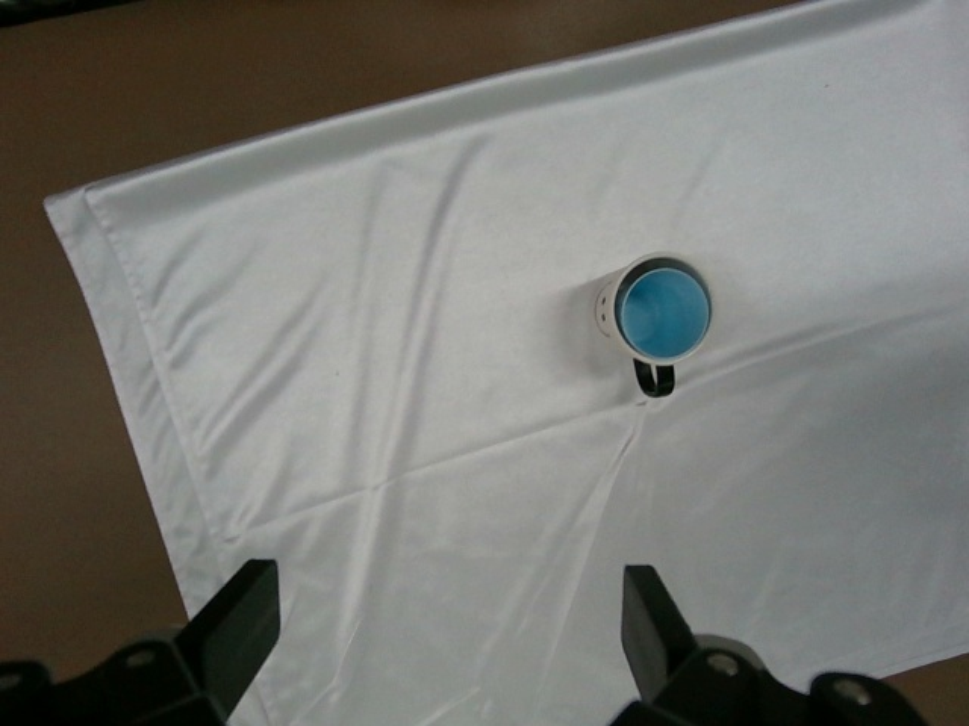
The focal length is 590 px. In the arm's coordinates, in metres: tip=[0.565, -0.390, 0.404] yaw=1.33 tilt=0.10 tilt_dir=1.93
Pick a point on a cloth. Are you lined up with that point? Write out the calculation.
Cloth: at (374, 394)
Where the gripper would land: (445, 421)
Gap right in the image ≈ -0.067 m
Gap up in the image ≈ 0.028 m
Image right, in the arm's axes = (cos(yaw), sin(yaw)) = (cos(1.33), sin(1.33)) = (0.238, 0.971)
Image up, in the arm's axes = (-sin(yaw), cos(yaw)) = (-0.971, 0.238)
Move = gap right × image right + gap up × image up = -0.067 × (0.238, 0.971) + 0.028 × (-0.971, 0.238) = (-0.043, -0.058) m
New position = tip + move = (0.565, -0.390) + (-0.043, -0.058) = (0.522, -0.448) m
Length of the move = √((-0.043)² + (-0.058)²) = 0.072 m
Lined up (within 0.02 m)? 0.072 ≥ 0.02, so no
